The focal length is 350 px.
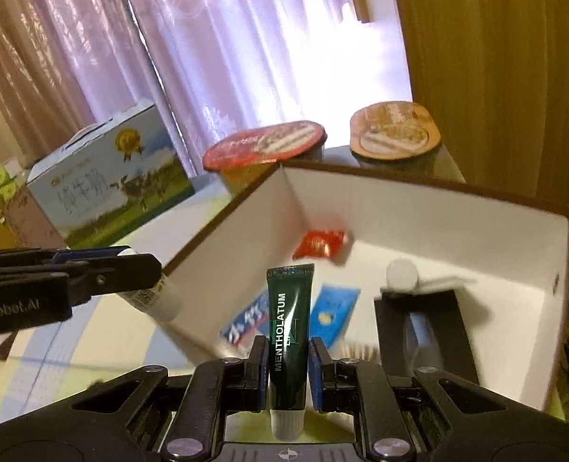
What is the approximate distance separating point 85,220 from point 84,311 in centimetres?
17.5

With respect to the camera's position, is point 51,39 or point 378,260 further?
point 51,39

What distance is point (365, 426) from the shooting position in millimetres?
61

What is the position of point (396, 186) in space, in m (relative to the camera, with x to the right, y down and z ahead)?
(0.116, -0.048, 0.354)

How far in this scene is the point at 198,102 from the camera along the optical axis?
57.65 inches

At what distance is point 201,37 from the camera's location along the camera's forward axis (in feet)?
4.21

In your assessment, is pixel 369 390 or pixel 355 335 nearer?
pixel 369 390

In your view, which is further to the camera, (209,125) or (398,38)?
(209,125)

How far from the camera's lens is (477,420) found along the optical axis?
0.06 meters

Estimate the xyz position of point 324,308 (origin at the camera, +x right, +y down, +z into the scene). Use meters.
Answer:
(0.043, 0.084, 0.377)

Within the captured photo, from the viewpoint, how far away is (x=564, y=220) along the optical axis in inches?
9.65

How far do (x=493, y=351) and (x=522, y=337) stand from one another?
1.41 inches

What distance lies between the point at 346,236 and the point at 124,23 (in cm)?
138.3

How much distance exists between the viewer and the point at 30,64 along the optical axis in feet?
4.27

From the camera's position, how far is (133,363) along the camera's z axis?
402mm

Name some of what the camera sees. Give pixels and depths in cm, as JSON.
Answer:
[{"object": "blue packet", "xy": [336, 313], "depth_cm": 36.8}, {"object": "dark green tube", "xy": [290, 331], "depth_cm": 13.3}, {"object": "white-capped bottle", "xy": [403, 273], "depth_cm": 34.0}, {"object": "red sachet", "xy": [319, 242], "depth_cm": 43.8}, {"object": "blue-and-white pack", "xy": [246, 324], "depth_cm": 36.2}]

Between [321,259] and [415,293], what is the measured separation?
0.528 feet

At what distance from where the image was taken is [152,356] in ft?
1.33
